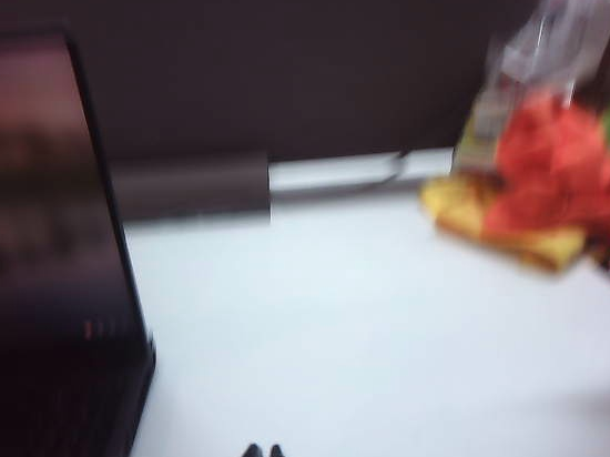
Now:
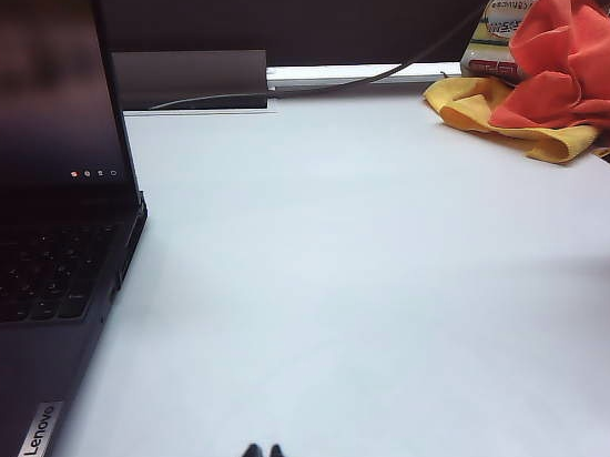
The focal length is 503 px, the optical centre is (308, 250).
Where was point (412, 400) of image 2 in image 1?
out of view
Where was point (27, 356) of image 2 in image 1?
out of view
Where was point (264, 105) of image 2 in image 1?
[268, 215]
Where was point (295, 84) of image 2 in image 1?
[294, 190]
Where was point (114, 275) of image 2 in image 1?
[124, 441]
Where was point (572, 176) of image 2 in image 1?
[566, 290]
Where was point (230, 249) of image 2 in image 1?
[236, 394]
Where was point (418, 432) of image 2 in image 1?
out of view
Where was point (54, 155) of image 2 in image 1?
[67, 314]
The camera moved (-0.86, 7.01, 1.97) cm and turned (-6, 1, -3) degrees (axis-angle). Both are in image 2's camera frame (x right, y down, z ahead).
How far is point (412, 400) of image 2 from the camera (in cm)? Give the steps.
In image 1: out of view, so can't triangulate
Depth by eye: about 26.4 cm
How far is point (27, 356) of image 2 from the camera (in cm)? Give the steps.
In image 1: out of view, so can't triangulate
Depth by eye: about 26.9 cm
